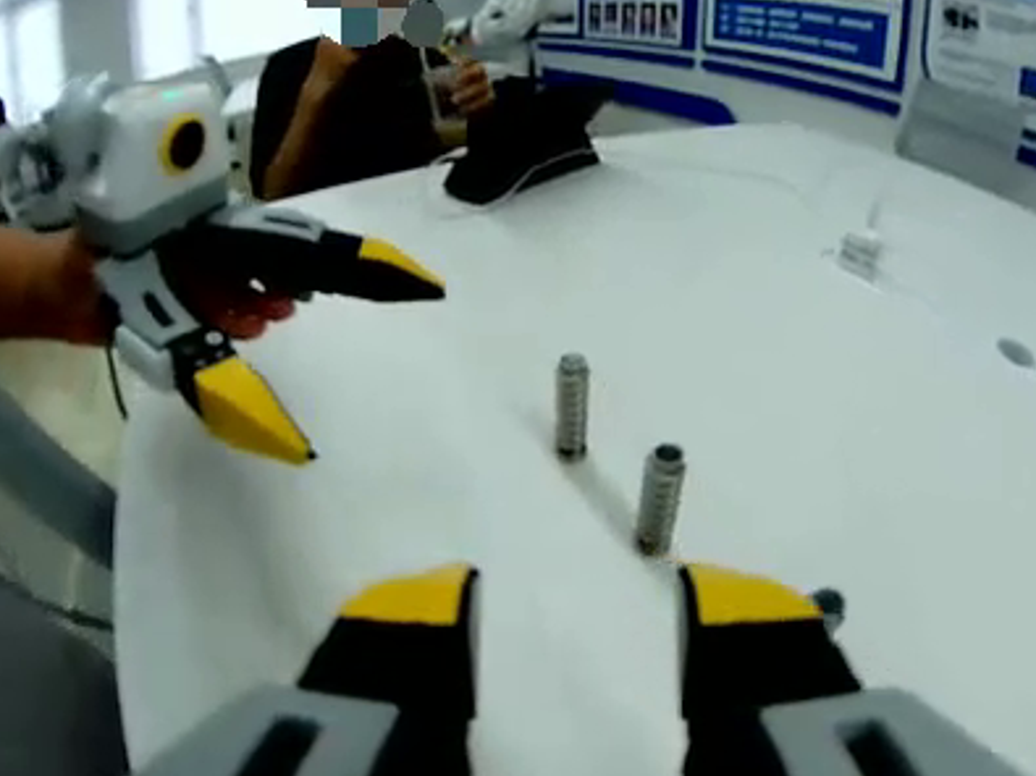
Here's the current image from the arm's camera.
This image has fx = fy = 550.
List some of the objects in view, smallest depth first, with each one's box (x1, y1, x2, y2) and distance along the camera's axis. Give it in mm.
metal spring: [635, 443, 685, 556], 195 mm
metal spring: [556, 354, 590, 461], 246 mm
black bag: [443, 81, 611, 204], 629 mm
gray mesh chair: [897, 79, 1026, 197], 1465 mm

